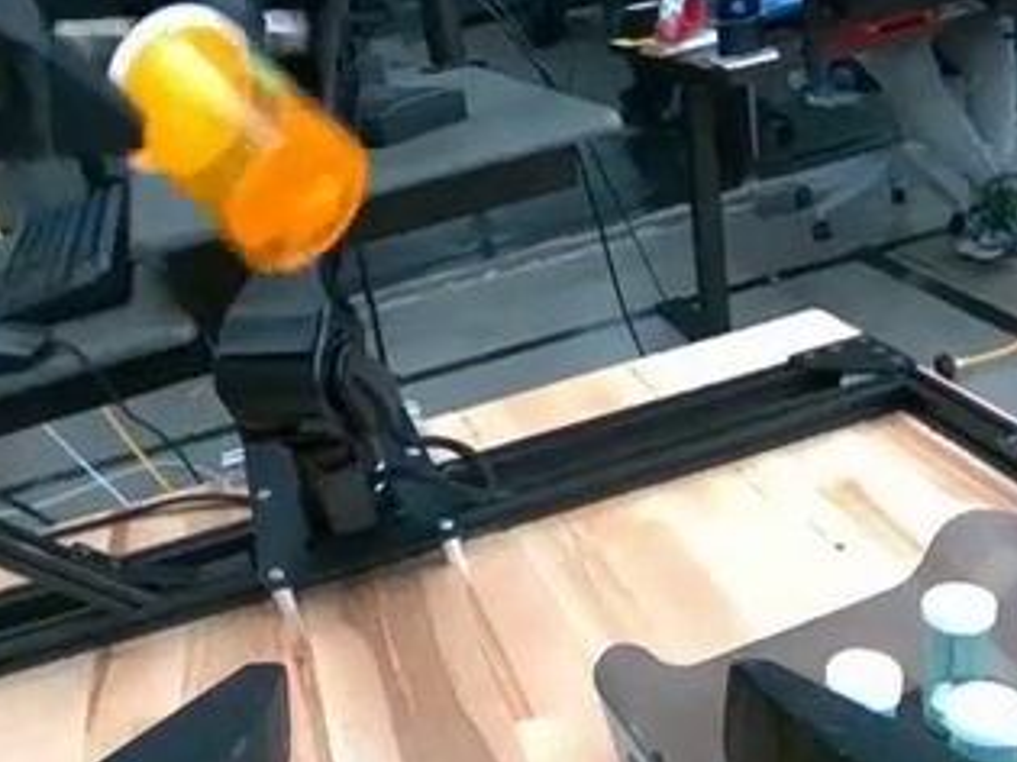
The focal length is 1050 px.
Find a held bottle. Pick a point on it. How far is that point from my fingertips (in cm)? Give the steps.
Where the fingertips would meet: at (527, 698), depth ≈ 10.9 cm
Held bottle: at (243, 98), depth ≈ 26.1 cm
Ahead = object depth − fingertip depth = 26.1 − 10.9 = 15.2 cm
Right of the fingertips ≈ -5.6 cm
Down from the fingertips ≈ -12.4 cm
Distance = √(ahead² + right² + down²) = √(15.2² + (-5.6)² + (-12.4)²) = 20.4 cm
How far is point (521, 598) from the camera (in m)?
0.585
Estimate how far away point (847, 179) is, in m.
3.383
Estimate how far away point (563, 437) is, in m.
0.708
